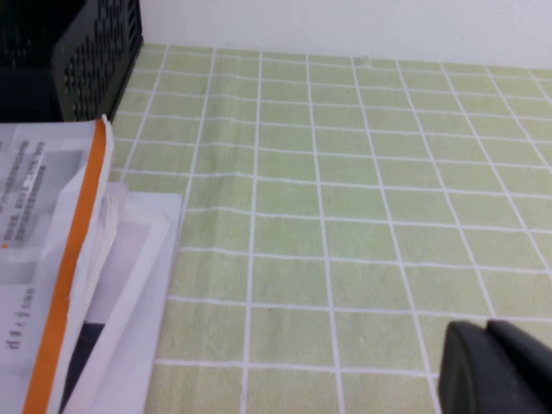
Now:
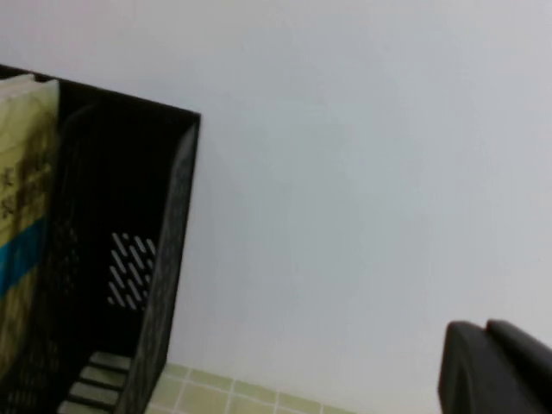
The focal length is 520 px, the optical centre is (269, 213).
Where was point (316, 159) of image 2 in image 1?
out of view
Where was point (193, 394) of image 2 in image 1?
[177, 59]
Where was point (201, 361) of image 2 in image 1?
[178, 33]
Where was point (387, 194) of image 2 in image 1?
out of view
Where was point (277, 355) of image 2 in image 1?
[253, 9]
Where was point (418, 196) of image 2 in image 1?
out of view
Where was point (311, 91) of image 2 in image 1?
out of view
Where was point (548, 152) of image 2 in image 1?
out of view
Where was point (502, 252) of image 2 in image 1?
out of view
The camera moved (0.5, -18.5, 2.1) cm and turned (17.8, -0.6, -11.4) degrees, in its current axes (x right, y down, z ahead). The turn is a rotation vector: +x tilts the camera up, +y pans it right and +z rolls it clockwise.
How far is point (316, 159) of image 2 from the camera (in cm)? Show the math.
Same point in image 1: out of view, so can't triangulate
Depth: about 46.1 cm
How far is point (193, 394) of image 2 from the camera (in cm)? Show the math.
Same point in image 1: (177, 59)
Lens distortion: small
Corrected for the turn = (177, 59) rotated by (-17.8, 0.6, 11.4) degrees = (202, 210)
Parallax in y = 210 - 394 = -184 px
Pixels from centre = 210 - 213 = -3 px
Depth = (focal length * move down - pixels from centre * move ahead) / parallax = (520 * (-18.5) - (-3) * 2.1) / (-184) = (-9620 - (-6.3)) / (-184) = -9613.7 / (-184) = 52.2 cm
